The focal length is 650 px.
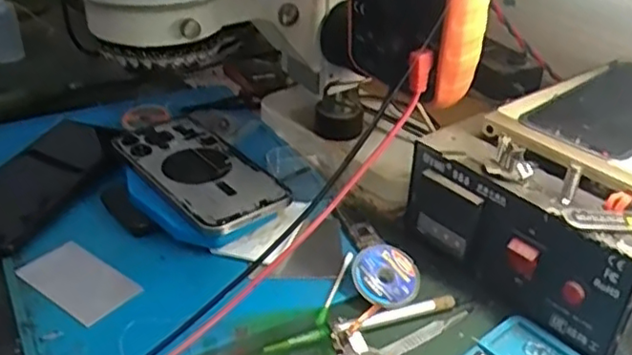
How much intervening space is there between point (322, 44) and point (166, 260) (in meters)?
0.193

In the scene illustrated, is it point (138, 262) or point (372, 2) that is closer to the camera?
point (372, 2)

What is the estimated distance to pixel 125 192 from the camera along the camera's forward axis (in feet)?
1.535

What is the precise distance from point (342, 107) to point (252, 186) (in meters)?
0.128

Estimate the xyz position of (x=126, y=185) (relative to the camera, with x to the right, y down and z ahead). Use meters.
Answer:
(-0.139, 0.006, 0.475)

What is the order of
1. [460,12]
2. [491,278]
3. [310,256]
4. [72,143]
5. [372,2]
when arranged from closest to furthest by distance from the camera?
1. [460,12]
2. [372,2]
3. [491,278]
4. [310,256]
5. [72,143]

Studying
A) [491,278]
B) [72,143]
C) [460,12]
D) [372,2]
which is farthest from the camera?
[72,143]

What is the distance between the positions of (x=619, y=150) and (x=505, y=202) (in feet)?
0.259

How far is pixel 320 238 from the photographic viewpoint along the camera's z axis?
49.1cm

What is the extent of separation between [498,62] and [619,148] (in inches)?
9.91

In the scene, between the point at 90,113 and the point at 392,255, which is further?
the point at 90,113

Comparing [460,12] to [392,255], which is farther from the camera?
[392,255]

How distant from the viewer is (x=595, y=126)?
420mm

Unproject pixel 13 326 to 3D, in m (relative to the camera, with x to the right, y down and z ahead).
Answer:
(-0.184, 0.091, 0.395)

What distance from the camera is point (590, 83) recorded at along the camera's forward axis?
18.52 inches

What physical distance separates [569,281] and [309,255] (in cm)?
18.7

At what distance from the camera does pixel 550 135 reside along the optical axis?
0.404 m

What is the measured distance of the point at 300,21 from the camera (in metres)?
0.457

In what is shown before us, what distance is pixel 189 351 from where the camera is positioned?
1.235 feet

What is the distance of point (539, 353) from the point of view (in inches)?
15.33

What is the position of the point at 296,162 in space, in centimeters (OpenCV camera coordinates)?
(-1.7, -1.3, 56.2)

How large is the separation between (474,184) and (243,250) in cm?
16.9

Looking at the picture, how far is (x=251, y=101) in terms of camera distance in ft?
2.102
